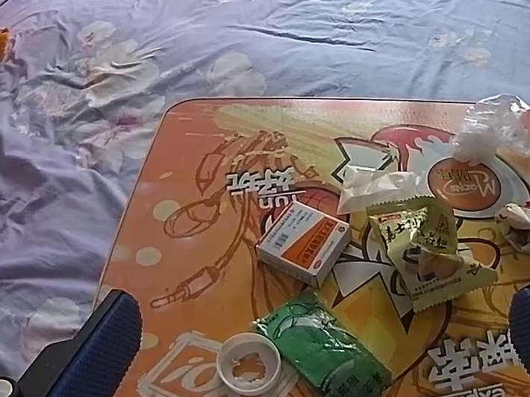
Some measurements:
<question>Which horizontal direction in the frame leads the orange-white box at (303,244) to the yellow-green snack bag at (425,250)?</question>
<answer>right</answer>
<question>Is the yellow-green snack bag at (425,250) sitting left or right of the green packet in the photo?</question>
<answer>right</answer>
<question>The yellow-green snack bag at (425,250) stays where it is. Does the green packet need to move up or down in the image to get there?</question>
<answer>up</answer>
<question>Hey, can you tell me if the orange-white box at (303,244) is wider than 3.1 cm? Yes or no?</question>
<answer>yes</answer>
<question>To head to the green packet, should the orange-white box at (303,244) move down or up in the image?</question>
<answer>down</answer>
